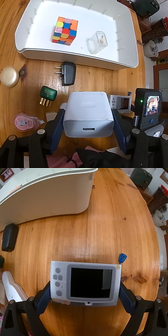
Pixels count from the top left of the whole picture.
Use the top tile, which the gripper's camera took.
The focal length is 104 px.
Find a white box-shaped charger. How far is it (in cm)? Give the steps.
Location: (88, 113)
Edges: (64, 114), (112, 114)
Apparent span = 112 − 64 = 48 px
True span ≈ 4.9 cm
Depth = focal length × true span / apparent span = 104 × 4.9 / 48 = 10.6 cm
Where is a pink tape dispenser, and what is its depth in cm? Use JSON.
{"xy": [24, 122], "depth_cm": 20.0}
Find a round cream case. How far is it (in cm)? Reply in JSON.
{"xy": [9, 76], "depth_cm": 19.4}
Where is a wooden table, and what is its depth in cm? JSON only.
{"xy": [95, 80], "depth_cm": 29.8}
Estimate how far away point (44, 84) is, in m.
0.242
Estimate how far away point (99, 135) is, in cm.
10.5
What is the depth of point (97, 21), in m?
0.315
